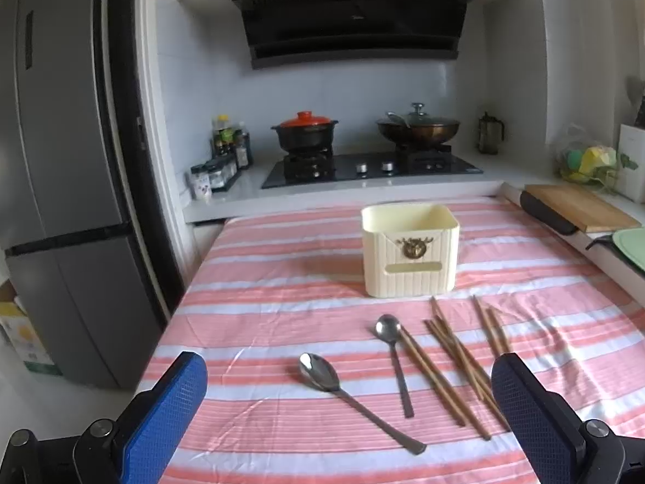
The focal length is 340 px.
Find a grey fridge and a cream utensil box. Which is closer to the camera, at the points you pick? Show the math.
Grey fridge: at (83, 275), depth ~ 96.0 cm
Cream utensil box: at (410, 240), depth ~ 52.7 cm
Compare the depths: 52.7 < 96.0
Closer: cream utensil box
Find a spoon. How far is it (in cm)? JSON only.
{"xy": [315, 367], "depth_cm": 42.6}
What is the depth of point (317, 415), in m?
0.372
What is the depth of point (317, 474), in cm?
29.8
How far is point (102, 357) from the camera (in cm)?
114.3
